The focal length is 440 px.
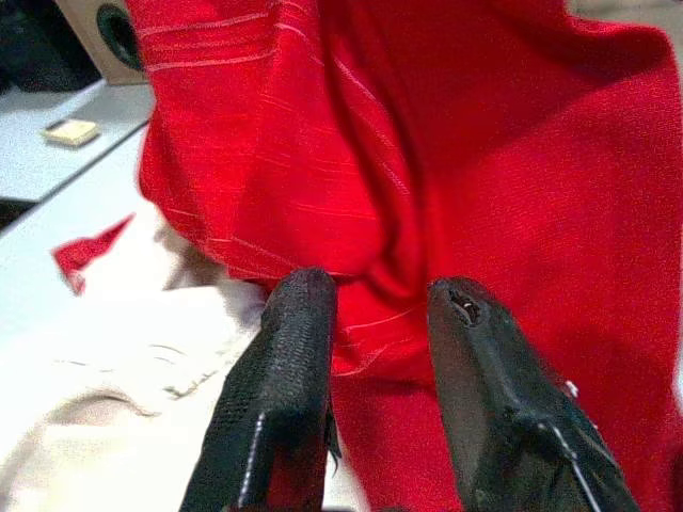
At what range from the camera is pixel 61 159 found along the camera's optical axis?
63.6cm

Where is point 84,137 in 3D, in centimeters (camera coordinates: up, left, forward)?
(18.3, 39.9, 65.3)

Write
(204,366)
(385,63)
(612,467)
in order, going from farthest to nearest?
(204,366), (385,63), (612,467)

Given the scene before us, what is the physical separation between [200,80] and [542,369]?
151 millimetres

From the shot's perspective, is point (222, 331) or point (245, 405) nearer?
point (245, 405)

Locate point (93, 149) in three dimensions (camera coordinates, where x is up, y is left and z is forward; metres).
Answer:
(0.158, 0.374, 0.633)

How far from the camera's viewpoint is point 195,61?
0.538ft

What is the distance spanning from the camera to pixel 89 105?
0.777m

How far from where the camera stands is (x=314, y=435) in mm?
62

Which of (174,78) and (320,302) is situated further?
(174,78)

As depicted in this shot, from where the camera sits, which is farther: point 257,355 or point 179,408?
point 179,408

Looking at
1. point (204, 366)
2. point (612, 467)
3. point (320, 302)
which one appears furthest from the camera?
point (204, 366)

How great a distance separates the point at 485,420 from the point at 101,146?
0.715 m

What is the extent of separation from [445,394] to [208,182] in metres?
0.122

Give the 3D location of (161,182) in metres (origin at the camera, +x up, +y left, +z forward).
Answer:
(0.036, 0.091, 0.213)

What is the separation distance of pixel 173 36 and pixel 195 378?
0.441 feet

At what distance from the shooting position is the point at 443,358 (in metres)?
0.083

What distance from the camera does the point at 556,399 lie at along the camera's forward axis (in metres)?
0.060

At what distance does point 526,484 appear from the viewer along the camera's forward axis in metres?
0.058

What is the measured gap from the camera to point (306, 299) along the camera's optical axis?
0.079 m

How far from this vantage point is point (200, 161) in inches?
6.38

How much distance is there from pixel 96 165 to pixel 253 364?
64.2 cm

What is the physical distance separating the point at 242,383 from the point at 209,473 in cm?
1.2
